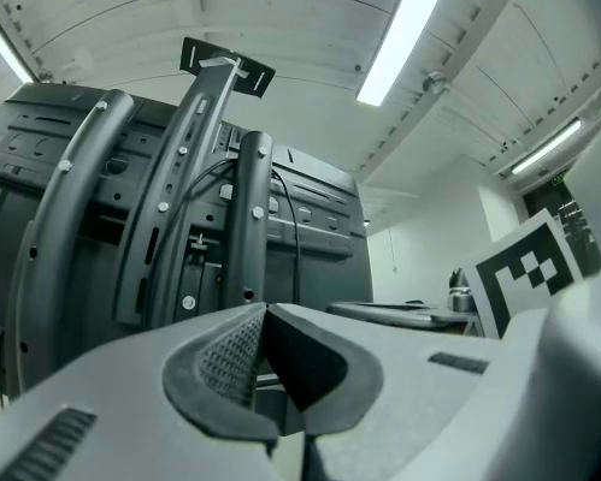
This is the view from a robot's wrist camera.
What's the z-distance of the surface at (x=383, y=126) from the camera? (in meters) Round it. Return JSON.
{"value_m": 1.84}
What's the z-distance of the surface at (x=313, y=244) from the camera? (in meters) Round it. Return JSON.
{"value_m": 0.31}
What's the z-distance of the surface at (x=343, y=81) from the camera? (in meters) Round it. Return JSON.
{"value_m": 1.30}
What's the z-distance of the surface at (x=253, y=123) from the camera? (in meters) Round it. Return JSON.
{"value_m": 1.74}
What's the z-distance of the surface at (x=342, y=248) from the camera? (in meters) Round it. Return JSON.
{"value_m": 0.35}
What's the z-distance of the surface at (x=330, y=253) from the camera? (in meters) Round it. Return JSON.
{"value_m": 0.33}
